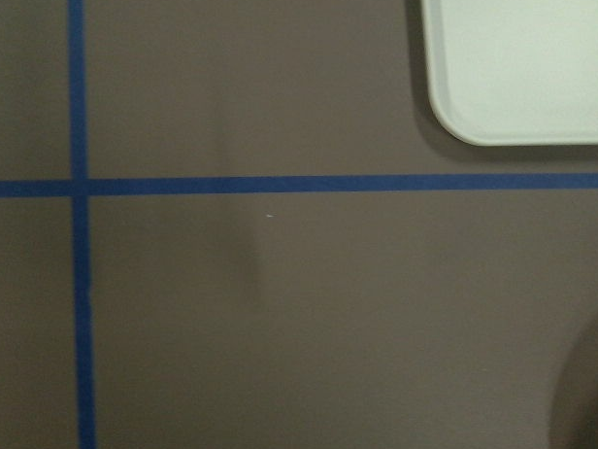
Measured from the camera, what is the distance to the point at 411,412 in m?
0.274

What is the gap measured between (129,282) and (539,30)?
30.9cm

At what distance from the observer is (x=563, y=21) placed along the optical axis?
0.986 ft

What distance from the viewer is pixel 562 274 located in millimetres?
287

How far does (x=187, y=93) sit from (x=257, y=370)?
6.90 inches

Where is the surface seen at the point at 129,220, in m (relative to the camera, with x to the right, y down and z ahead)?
(-0.102, -0.003, 0.274)

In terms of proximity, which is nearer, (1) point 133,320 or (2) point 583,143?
(1) point 133,320

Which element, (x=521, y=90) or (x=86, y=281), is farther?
(x=521, y=90)

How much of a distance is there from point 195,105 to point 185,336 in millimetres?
142

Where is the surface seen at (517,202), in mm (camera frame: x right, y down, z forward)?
(140, -14, 289)

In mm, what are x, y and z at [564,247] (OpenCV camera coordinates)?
(171, 15, 289)

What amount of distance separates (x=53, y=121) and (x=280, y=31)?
5.92 inches

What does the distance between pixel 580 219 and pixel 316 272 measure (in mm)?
175

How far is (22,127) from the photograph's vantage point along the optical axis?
0.900ft

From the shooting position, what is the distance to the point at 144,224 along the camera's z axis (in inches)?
10.78

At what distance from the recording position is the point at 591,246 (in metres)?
0.290

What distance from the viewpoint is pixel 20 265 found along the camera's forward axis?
0.879 ft

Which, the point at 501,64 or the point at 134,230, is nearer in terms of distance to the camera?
the point at 134,230

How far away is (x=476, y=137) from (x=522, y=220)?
0.061 meters

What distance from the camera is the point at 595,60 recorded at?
29.9cm

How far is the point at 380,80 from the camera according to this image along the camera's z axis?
289 mm
